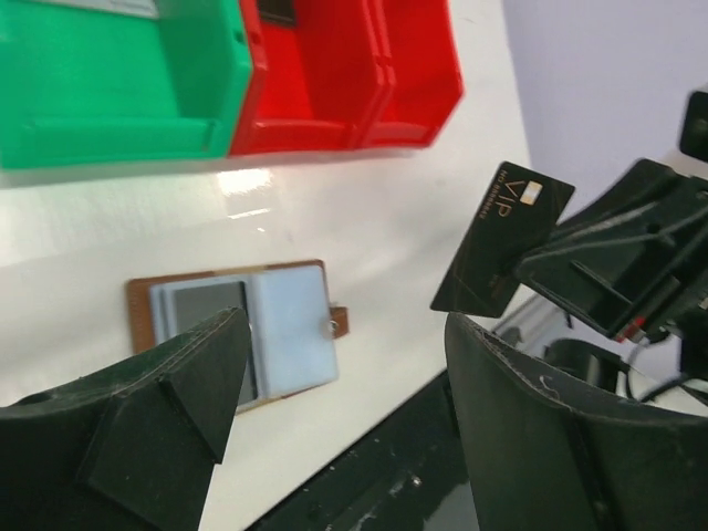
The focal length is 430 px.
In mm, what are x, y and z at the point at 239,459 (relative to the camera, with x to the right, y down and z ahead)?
(-85, 136, 308)

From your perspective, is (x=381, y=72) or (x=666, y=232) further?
(x=381, y=72)

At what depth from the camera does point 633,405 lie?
72mm

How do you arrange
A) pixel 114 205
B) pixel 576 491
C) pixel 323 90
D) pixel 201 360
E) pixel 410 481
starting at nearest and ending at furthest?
pixel 576 491
pixel 201 360
pixel 114 205
pixel 323 90
pixel 410 481

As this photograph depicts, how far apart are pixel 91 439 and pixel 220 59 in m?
0.24

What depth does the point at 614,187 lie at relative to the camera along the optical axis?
26.7cm

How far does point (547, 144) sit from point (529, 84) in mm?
102

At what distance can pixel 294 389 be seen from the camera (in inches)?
13.25

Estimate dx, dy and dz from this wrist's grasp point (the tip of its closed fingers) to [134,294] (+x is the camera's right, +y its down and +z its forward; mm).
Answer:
(-133, -1, 114)

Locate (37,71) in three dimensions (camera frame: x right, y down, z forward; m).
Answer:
(-0.176, -0.109, 0.235)

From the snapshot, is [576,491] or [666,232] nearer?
[576,491]

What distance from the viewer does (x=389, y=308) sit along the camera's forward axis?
1.431 feet

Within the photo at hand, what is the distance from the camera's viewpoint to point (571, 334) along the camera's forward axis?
78.8 cm

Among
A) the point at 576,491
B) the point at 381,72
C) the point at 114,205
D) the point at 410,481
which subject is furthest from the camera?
the point at 410,481

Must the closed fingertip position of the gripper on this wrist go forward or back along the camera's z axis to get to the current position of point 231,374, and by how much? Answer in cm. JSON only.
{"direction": "back", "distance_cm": 2.1}

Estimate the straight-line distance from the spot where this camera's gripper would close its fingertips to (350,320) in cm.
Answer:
24.7

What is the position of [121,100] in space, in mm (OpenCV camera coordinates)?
(-146, -104, 264)

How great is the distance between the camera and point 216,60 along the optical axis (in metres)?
0.25

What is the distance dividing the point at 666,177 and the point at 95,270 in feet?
1.11

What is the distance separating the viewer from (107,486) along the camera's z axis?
0.07 m

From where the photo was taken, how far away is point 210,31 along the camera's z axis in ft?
0.82

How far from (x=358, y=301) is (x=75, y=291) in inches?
9.01

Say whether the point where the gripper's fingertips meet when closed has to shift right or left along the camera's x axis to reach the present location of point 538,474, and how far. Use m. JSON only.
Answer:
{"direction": "right", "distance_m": 0.034}

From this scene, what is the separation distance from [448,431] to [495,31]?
57.5cm

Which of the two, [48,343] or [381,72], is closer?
[48,343]

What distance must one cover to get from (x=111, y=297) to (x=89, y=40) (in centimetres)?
15.3

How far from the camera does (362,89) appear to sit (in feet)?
1.10
